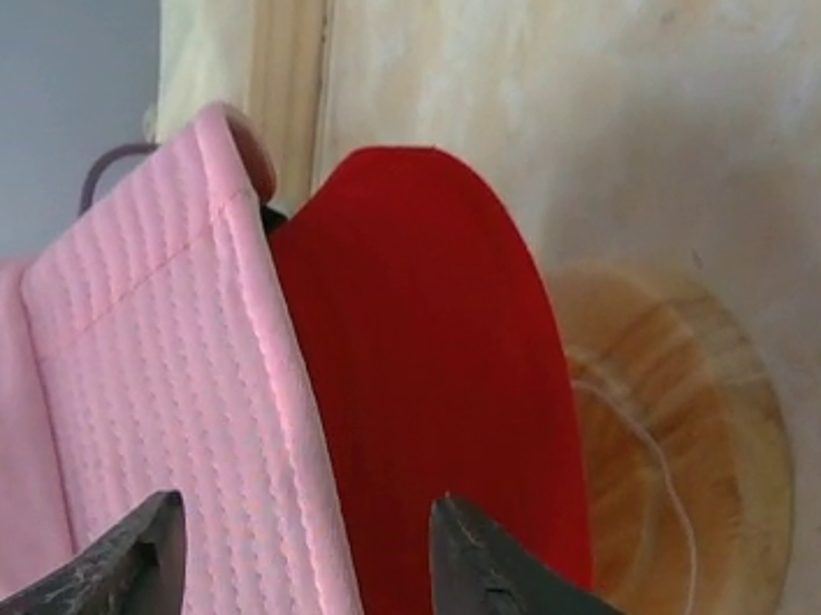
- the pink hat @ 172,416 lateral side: left
